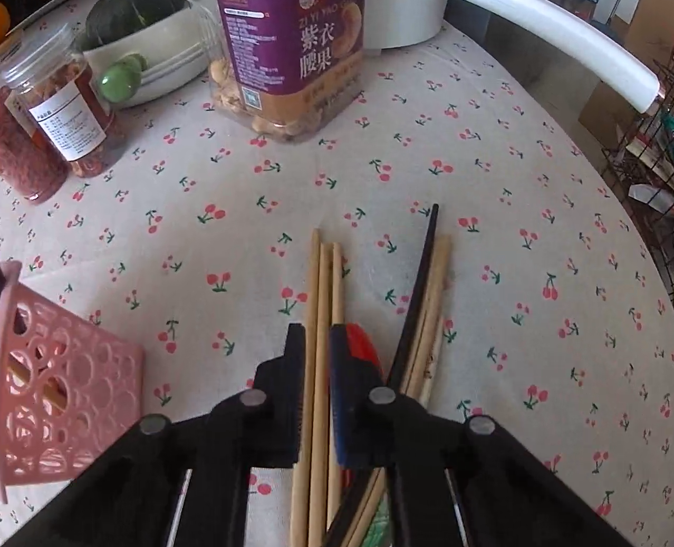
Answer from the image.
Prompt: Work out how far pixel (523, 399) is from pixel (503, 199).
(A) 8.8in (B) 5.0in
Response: (B)

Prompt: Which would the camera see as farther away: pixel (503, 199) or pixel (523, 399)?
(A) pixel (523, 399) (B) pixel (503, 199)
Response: (B)

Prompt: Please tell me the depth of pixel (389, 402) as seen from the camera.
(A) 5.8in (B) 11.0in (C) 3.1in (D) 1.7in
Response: (C)

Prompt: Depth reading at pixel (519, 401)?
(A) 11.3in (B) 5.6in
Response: (B)

